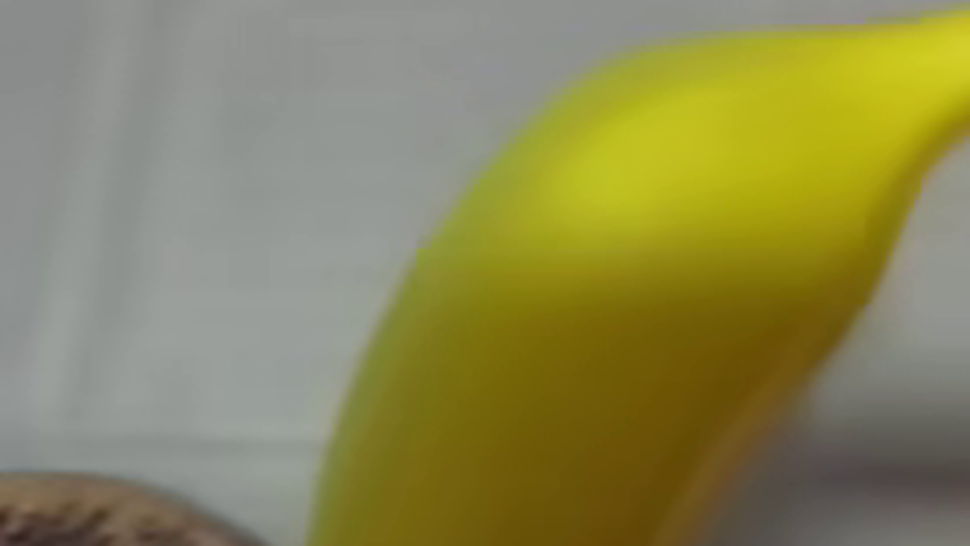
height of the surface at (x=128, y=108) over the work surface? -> 0.000 metres
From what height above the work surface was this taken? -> 0.371 metres
